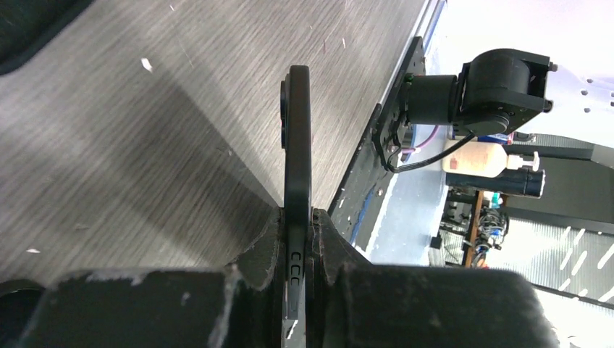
Give me the range from the camera to the surface at 111,249.
a: 127 millimetres
b: 33 millimetres
c: 65 millimetres
d: 17 millimetres
a

the depth at the surface at 327,103?
a: 1125 millimetres
b: 262 millimetres
c: 543 millimetres
d: 127 millimetres
b

what is distance of the surface at 73,250 to the camera
a: 456 millimetres
b: 116 millimetres
c: 230 millimetres
d: 904 millimetres
b

